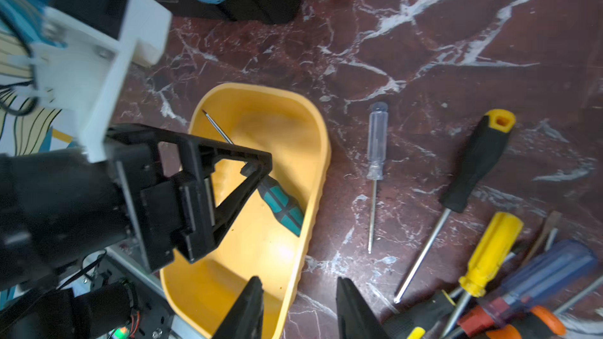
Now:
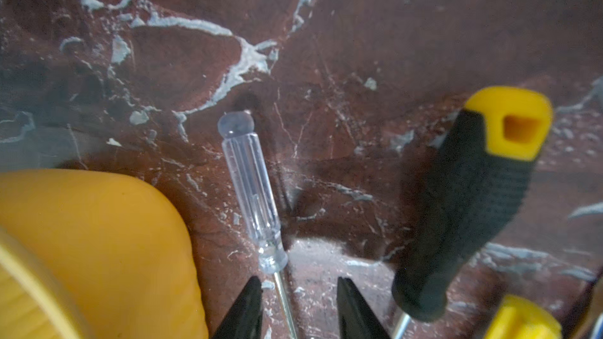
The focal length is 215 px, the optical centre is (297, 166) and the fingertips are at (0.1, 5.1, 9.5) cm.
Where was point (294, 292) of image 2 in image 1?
[376, 204]
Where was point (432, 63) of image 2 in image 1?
[473, 102]
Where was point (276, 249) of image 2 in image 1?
[380, 169]
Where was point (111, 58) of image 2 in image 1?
[324, 72]
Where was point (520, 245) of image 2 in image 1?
[508, 192]
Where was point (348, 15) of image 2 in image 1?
[439, 78]
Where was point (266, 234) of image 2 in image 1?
[376, 161]
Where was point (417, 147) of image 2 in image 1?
[461, 135]
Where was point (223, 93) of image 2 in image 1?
[373, 96]
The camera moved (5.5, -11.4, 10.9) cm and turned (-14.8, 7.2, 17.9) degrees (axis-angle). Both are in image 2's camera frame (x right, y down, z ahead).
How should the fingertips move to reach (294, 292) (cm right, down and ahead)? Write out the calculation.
In image 1: (376, 204)
Lens distortion: small
Corrected for the turn = (376, 204) rotated by (14.8, -7.2, -17.9) degrees = (346, 127)
Parallax in y = 127 - 292 = -165 px
Pixels from centre = 127 - 166 = -39 px
Depth = (focal length × move down - pixels from centre × move ahead) / parallax = (215 × (-11.4) - (-39) × 10.9) / (-165) = (-2451 - (-425.1)) / (-165) = -2025.9 / (-165) = 12.3 cm
Right of the camera ≈ -0.2 cm
Down from the camera ≈ 6.8 cm
Offset = (right, down, depth) - fingertips = (-0.2, 6.8, 12.3) - (0.1, 5.1, 9.5) = (-0.3, 1.7, 2.8) cm
Would closing now pinch that exact spot? no
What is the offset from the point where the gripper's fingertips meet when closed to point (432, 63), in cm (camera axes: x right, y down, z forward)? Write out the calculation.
In image 1: (473, 102)
Lens distortion: small
Corrected for the turn = (473, 102) rotated by (14.8, -7.2, -17.9) degrees = (416, -8)
Parallax in y = -8 - 63 = -71 px
Pixels from centre = -8 - 166 = -174 px
Depth = (focal length × move down - pixels from centre × move ahead) / parallax = (215 × (-11.4) - (-174) × 10.9) / (-71) = (-2451 - (-1896.6)) / (-71) = -554.4 / (-71) = 7.8 cm
Right of the camera ≈ 4.9 cm
Down from the camera ≈ -3.5 cm
Offset = (right, down, depth) - fingertips = (4.9, -3.5, 7.8) - (0.1, 5.1, 9.5) = (4.8, -8.6, -1.7) cm
Would closing now pinch that exact spot? no
